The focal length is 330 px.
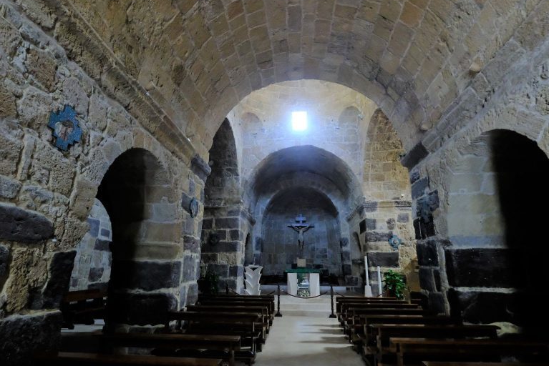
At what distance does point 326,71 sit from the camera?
502 centimetres

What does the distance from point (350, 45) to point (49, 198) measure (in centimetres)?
379

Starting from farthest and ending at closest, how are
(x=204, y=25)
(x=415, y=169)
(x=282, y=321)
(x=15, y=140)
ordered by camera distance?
(x=282, y=321) > (x=415, y=169) > (x=204, y=25) > (x=15, y=140)

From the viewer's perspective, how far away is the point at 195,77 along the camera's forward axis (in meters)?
4.01

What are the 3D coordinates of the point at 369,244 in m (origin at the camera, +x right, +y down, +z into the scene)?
(2.61, 1.70, 9.06)

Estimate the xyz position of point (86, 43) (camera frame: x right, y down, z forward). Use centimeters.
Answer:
(-133, -99, 230)

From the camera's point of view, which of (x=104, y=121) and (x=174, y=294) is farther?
(x=174, y=294)

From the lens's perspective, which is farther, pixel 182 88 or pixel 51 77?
pixel 182 88

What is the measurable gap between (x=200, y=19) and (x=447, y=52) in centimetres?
254

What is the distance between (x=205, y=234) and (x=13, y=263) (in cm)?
736

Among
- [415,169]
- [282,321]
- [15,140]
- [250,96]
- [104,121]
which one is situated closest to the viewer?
[15,140]

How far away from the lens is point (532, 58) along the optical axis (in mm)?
2440

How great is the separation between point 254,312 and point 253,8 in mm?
3772

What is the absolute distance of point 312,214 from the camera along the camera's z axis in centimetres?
1576

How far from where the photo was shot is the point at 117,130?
2804 millimetres

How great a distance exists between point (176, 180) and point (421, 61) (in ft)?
10.5

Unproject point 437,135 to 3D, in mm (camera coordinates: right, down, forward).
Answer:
(1921, -562, 3858)

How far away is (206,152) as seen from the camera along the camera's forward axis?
17.0 feet

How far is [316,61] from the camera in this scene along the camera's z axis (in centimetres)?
481

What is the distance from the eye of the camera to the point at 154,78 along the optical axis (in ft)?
10.7

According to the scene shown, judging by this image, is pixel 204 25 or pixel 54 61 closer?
pixel 54 61

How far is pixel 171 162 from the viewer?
13.0 feet

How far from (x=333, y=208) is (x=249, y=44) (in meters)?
11.1
